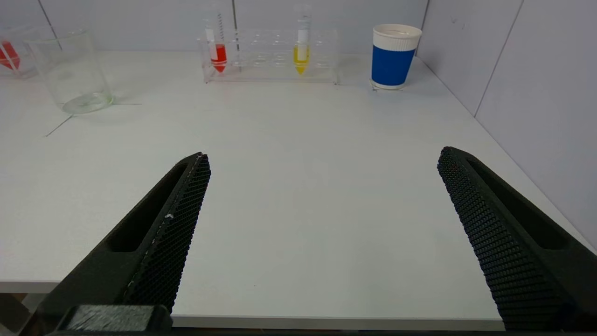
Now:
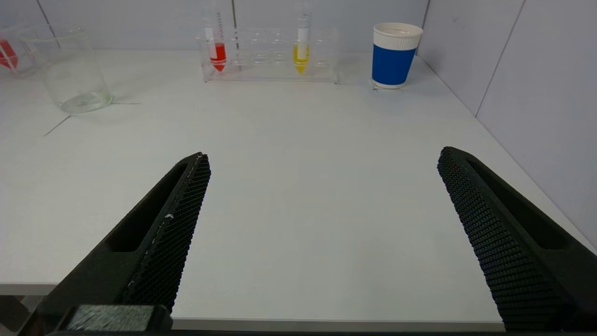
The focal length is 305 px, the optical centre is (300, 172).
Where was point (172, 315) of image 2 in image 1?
[172, 314]
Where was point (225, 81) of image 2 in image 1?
[225, 82]
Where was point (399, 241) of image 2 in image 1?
[398, 241]
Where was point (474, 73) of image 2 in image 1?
[472, 74]
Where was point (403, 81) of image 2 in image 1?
[402, 82]
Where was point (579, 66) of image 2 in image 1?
[575, 66]
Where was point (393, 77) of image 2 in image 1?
[393, 78]
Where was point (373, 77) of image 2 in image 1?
[372, 78]
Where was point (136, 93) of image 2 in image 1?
[137, 93]
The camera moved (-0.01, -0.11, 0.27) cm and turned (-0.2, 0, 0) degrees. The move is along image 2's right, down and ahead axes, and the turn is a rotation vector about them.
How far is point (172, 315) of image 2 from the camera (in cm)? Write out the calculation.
Same point in image 1: (172, 314)
Lens distortion: small
Corrected for the turn = (172, 314) rotated by (0.2, 0, 0) degrees = (172, 313)
Shift in y = 313 - 315 = -2 px, too small to triangulate
Estimated depth: about 21.0 cm
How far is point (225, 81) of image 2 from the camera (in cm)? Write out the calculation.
Same point in image 1: (225, 82)
Lens distortion: small
Corrected for the turn = (225, 82) rotated by (0.2, 0, 0) degrees = (225, 81)
Shift in x = 225 - 225 = 0 px, too small to triangulate
Estimated depth: about 53.3 cm
